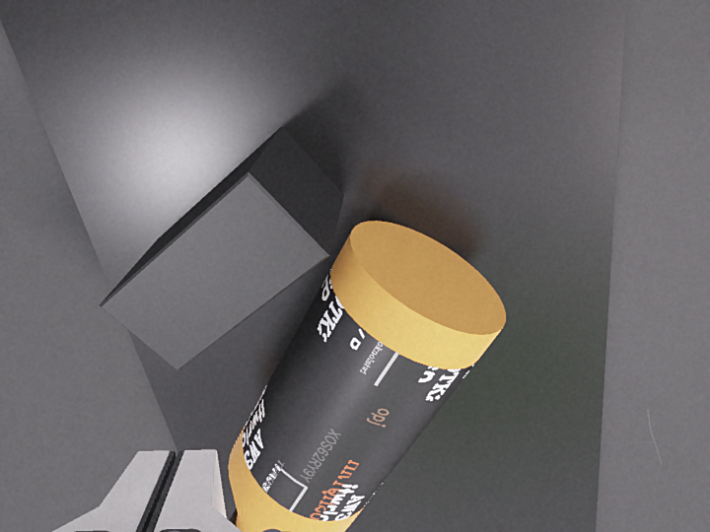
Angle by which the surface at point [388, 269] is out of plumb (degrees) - 0°
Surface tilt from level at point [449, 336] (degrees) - 13°
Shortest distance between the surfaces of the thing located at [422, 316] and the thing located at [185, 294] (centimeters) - 0.5cm
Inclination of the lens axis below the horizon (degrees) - 62°
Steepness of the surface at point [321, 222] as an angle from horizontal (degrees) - 90°
